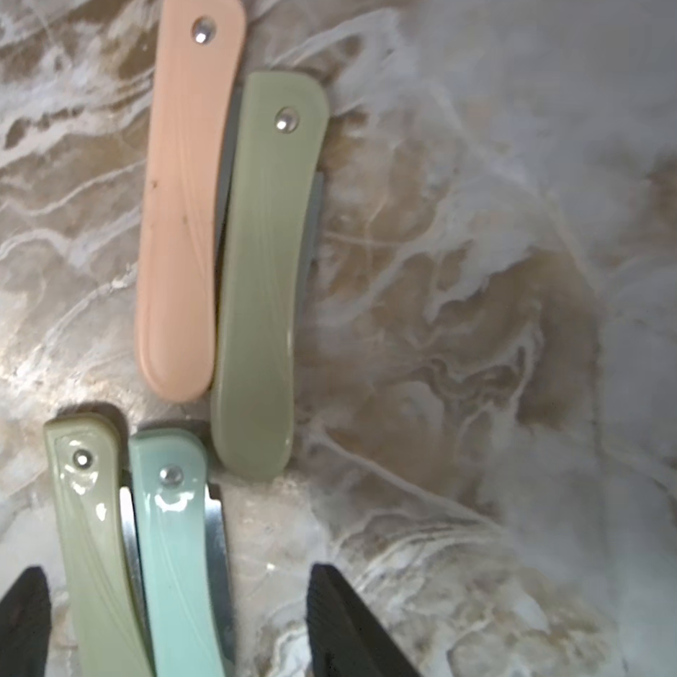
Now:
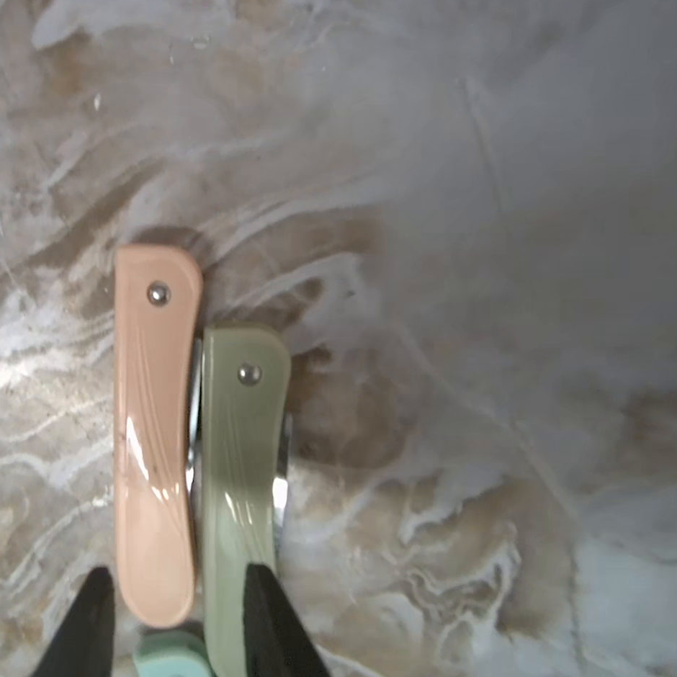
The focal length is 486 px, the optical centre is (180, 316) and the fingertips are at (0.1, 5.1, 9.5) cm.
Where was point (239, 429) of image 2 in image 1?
[271, 182]
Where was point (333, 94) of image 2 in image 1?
out of view
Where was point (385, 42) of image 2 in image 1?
out of view
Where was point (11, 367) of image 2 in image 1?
[40, 133]
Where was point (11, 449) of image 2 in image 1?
[31, 224]
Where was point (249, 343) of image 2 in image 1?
[290, 86]
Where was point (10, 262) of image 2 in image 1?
[49, 17]
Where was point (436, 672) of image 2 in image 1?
[454, 471]
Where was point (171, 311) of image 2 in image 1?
[214, 51]
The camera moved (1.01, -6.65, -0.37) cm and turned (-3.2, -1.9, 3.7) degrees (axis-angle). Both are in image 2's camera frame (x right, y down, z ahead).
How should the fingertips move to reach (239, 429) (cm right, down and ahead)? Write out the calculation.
Match in image 1: (271, 182)
Lens distortion: small
With the camera's turn undone = (271, 182) rotated by (3.2, 1.9, -3.7) degrees = (280, 145)
Shift in y = 145 - 429 = -284 px
Pixels from centre = 145 - 316 = -171 px
Depth = (focal length · move down - pixels from centre · move ahead) / shift = (486 · (-6.65) - (-171) · (-0.37)) / (-284) = (-3231.9 - 63.27) / (-284) = -3295.17 / (-284) = 11.6 cm
Right of the camera ≈ 1.4 cm
Down from the camera ≈ 2.5 cm
From the fingertips = (right, down, depth) - fingertips = (1.4, 2.5, 11.6) - (0.1, 5.1, 9.5) = (1.3, -2.6, 2.1) cm
Between the fingers? no
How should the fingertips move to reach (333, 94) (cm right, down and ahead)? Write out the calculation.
Match in image 1: out of view, so can't triangulate
Estimated depth ≈ 11.1 cm
Right of the camera ≈ 3.5 cm
Down from the camera ≈ -4.7 cm
From the fingertips = (right, down, depth) - fingertips = (3.5, -4.7, 11.1) - (0.1, 5.1, 9.5) = (3.4, -9.8, 1.6) cm
Between the fingers? no
